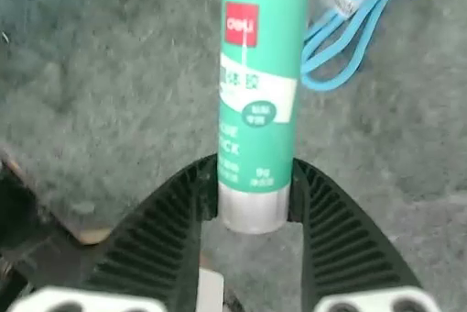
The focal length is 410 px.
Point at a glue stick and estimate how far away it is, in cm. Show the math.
Location: (257, 49)
Edges: (219, 56), (299, 60)
Apparent size = √((299 − 219)² + (60 − 56)²) = 80 px
Physical size ≈ 2.1 cm
Distance from the camera = focal length × physical size ÷ apparent size = 410 × 2.1 ÷ 80 = 10.8 cm
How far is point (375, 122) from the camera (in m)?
0.256
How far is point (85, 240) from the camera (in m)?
0.253
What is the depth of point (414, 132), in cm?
26.0
